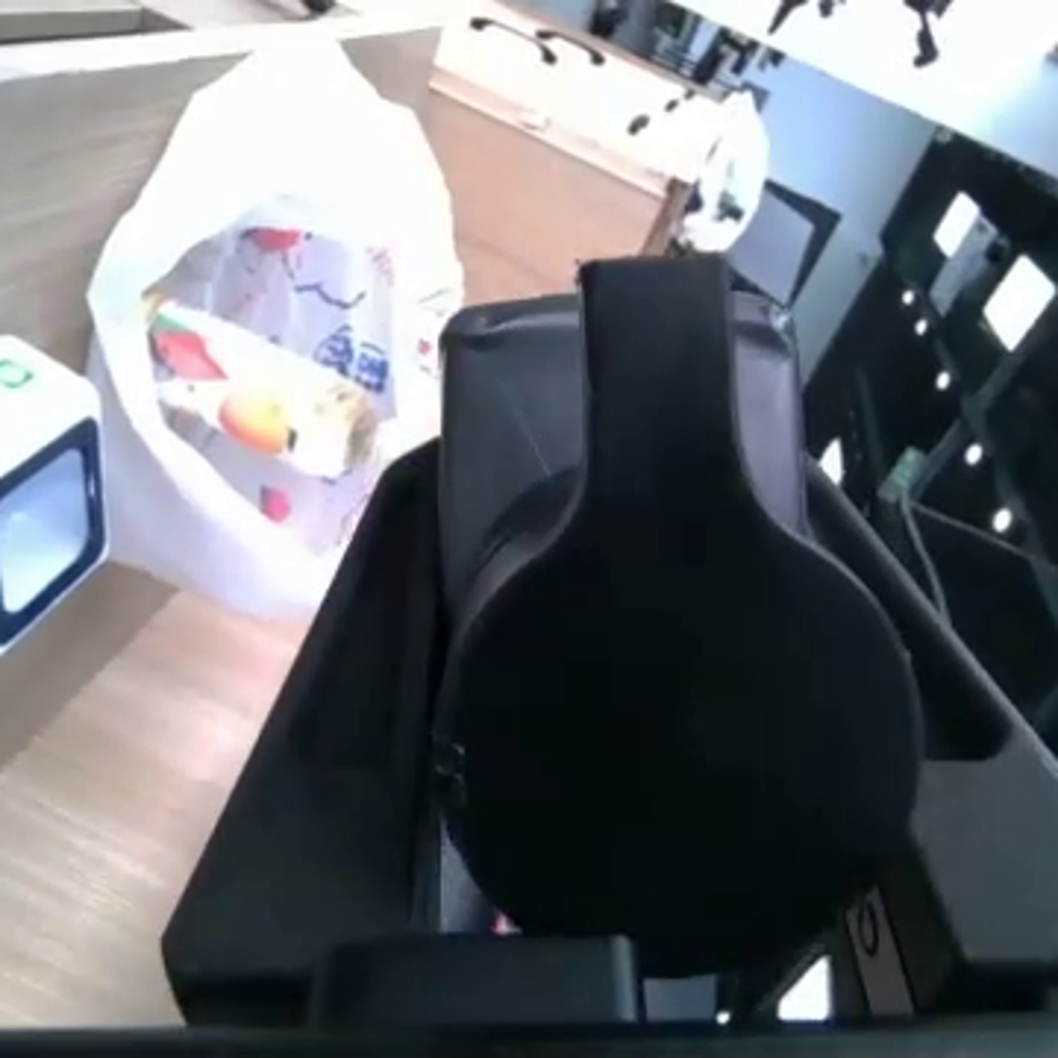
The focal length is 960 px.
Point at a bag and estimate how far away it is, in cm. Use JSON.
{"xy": [271, 295], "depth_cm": 67.0}
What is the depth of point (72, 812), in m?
0.658
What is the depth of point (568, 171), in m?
0.931
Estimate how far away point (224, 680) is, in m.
0.806
